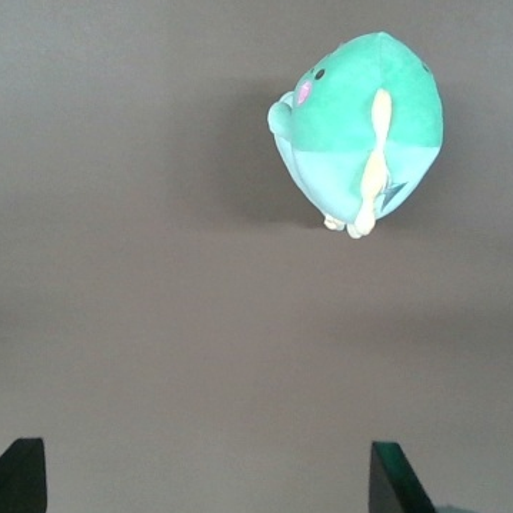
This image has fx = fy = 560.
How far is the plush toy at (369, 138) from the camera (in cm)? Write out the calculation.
Real size ≈ 10.5 cm
Endpoints: (308, 71), (413, 187)
Apparent size = √((413 - 308)² + (187 - 71)²) = 156 px
Depth = focal length · real size / apparent size = 560 · 10.5 / 156 = 37.7 cm
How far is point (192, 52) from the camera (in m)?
0.507
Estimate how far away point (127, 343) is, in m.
0.585
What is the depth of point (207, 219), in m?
0.547
